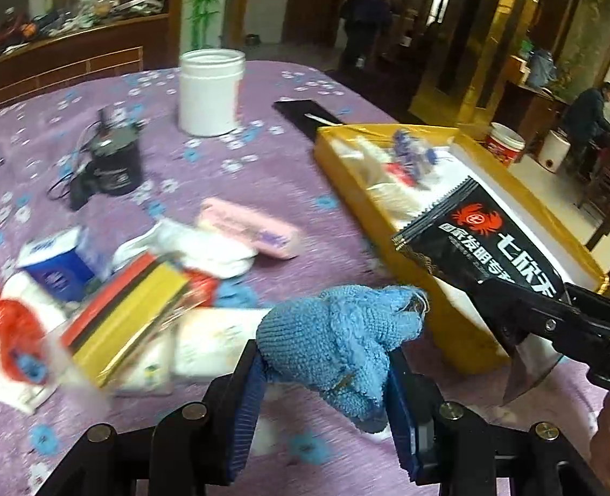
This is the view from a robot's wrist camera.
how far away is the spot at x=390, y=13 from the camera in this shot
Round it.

From the lens, the spot at x=390, y=13 is about 255 cm away.

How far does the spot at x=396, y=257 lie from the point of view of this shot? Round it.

The spot at x=396, y=257 sits 27 cm from the camera.

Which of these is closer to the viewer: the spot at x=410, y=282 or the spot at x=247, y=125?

Between the spot at x=410, y=282 and the spot at x=247, y=125, the one closer to the camera is the spot at x=410, y=282.

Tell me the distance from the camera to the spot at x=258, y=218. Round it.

The distance between the lens and the spot at x=258, y=218 is 24 cm.

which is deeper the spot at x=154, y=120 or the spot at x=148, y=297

Comparing the spot at x=148, y=297 and the spot at x=154, y=120, the more distant object is the spot at x=154, y=120.

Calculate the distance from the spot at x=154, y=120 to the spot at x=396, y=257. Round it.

The distance separating the spot at x=154, y=120 and the spot at x=396, y=257 is roughly 39 cm.

